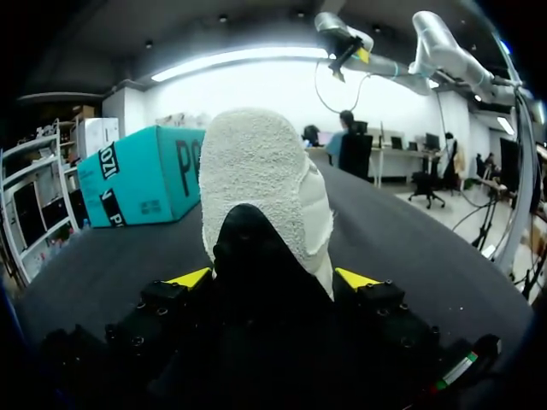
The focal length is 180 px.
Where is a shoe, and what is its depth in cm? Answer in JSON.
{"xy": [256, 171], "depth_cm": 7.7}
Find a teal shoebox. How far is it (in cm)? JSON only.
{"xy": [141, 174], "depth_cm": 22.5}
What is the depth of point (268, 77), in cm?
252.6
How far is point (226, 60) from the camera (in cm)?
222.4
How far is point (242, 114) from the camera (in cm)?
7.3
